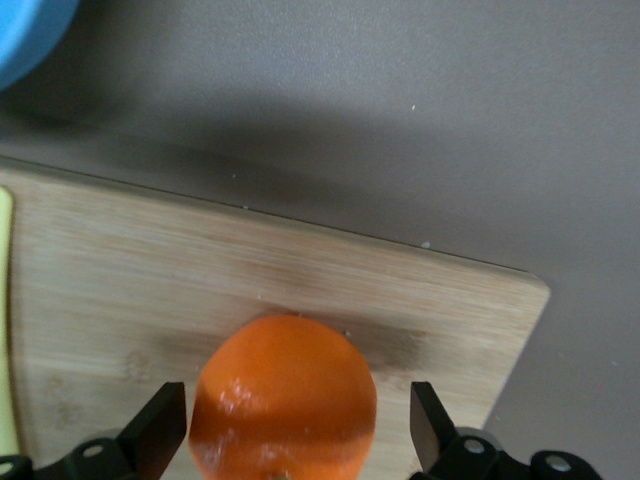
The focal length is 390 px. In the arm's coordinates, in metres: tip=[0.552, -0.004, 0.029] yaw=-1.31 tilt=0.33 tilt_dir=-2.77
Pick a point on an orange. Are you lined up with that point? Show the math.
Orange: pixel (285, 405)
Spot straight below the gripper: (299, 341)
Offset right in the picture ≈ -0.003 m
Offset up in the picture ≈ 0.026 m (measured in the arm's xy plane; from this camera angle, the point appears below the landing spot)
Picture right, in the arm's axes = (cos(yaw), sin(yaw)) = (cos(-1.31), sin(-1.31)) = (0.258, -0.966)
Picture up, in the arm's axes = (-sin(yaw), cos(yaw)) = (0.966, 0.258)
Move = offset right × picture right + offset up × picture up = -0.003 × (0.258, -0.966) + 0.026 × (0.966, 0.258) = (0.024, 0.010) m
New position = tip + move = (0.552, -0.004) + (0.024, 0.010) = (0.576, 0.006) m
Distance to move = √(0.024² + 0.010²) = 0.026 m
Lined up (within 0.02 m)? 0.026 ≥ 0.02, so no
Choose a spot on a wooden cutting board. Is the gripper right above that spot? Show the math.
Wooden cutting board: pixel (134, 280)
Spot straight below the gripper: (299, 341)
Offset right in the picture ≈ -0.069 m
Offset up in the picture ≈ 0.045 m
Picture right, in the arm's axes = (cos(yaw), sin(yaw)) = (cos(-1.31), sin(-1.31)) = (0.258, -0.966)
Picture up, in the arm's axes = (-sin(yaw), cos(yaw)) = (0.966, 0.258)
Move = offset right × picture right + offset up × picture up = -0.069 × (0.258, -0.966) + 0.045 × (0.966, 0.258) = (0.026, 0.078) m
New position = tip + move = (0.552, -0.004) + (0.026, 0.078) = (0.578, 0.074) m
Distance to move = √(0.026² + 0.078²) = 0.082 m
Lined up (within 0.02 m)? 0.082 ≥ 0.02, so no
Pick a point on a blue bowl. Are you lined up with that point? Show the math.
Blue bowl: pixel (32, 24)
Spot straight below the gripper: (299, 341)
Offset right in the picture ≈ -0.059 m
Offset up in the picture ≈ 0.136 m
Picture right, in the arm's axes = (cos(yaw), sin(yaw)) = (cos(-1.31), sin(-1.31)) = (0.258, -0.966)
Picture up, in the arm's axes = (-sin(yaw), cos(yaw)) = (0.966, 0.258)
Move = offset right × picture right + offset up × picture up = -0.059 × (0.258, -0.966) + 0.136 × (0.966, 0.258) = (0.116, 0.092) m
New position = tip + move = (0.552, -0.004) + (0.116, 0.092) = (0.668, 0.088) m
Distance to move = √(0.116² + 0.092²) = 0.148 m
Lined up (within 0.02 m)? 0.148 ≥ 0.02, so no
